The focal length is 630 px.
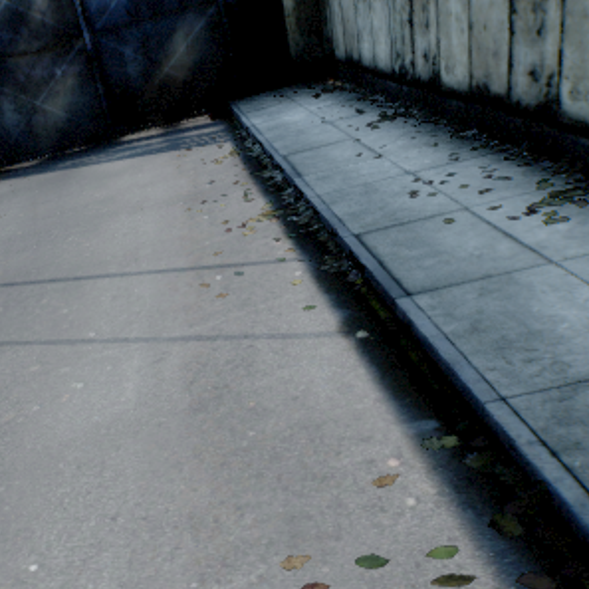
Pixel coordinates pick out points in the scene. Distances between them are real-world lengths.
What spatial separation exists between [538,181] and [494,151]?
172 cm

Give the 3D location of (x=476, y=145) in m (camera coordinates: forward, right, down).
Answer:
(10.50, 2.62, -2.15)

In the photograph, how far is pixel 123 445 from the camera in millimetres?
5057

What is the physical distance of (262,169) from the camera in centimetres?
1254

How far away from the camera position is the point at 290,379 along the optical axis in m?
5.63

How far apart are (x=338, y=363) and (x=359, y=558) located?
7.33 ft

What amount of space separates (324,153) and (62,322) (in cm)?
611

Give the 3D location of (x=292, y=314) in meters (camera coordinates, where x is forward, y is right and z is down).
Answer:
(6.79, -0.06, 0.24)

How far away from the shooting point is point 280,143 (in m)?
13.3

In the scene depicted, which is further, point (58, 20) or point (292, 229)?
point (58, 20)

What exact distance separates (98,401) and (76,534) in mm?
1760

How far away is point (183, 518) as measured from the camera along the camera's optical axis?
4.19m

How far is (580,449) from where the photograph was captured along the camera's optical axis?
13.5ft

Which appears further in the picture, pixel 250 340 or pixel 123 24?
pixel 123 24

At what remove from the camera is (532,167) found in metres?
9.10

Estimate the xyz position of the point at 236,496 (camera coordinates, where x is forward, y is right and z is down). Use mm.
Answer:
(4338, -413, 1436)

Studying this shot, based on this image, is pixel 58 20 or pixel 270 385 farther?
pixel 58 20

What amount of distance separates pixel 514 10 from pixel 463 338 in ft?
19.1

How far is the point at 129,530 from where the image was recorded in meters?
4.14

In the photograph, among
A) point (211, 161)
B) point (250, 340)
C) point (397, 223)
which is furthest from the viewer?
point (211, 161)

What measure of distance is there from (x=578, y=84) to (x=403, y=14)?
577cm

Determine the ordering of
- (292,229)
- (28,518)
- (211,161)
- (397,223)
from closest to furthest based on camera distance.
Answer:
(28,518)
(397,223)
(292,229)
(211,161)

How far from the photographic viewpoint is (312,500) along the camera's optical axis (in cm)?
422
